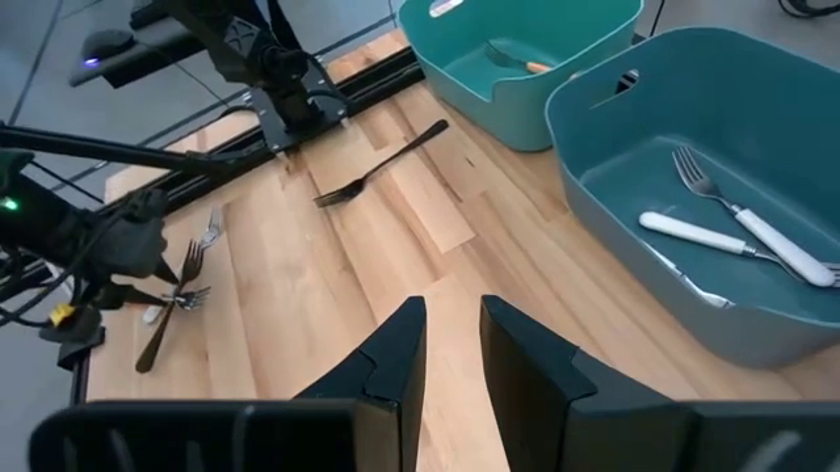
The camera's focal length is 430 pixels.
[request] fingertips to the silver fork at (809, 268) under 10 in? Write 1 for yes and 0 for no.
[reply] 0
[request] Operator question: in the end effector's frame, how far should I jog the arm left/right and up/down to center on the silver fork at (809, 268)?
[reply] 12.1 in right; 3.4 in down
